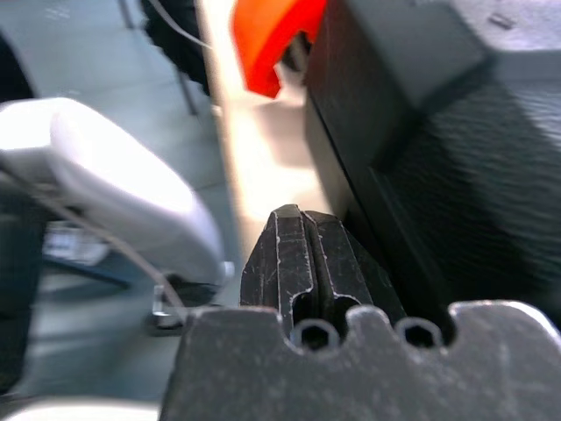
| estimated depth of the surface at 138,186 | 35.0 cm. |
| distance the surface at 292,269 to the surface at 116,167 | 31.2 cm. |
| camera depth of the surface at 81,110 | 31.0 cm. |
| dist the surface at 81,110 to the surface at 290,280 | 32.2 cm. |
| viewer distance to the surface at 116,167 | 32.9 cm. |
